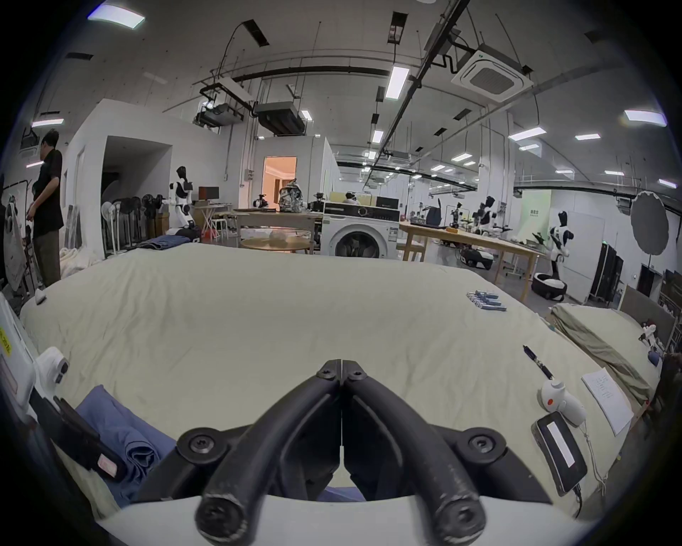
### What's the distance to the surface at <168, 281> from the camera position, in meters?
Roughly 0.520 meters

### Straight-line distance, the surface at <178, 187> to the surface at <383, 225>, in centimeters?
Roughly 372.6 centimeters

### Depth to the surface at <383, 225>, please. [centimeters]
Roughly 147.7 centimeters

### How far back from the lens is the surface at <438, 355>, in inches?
Roughly 14.1 inches

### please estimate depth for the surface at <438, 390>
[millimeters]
Roughly 273 millimeters

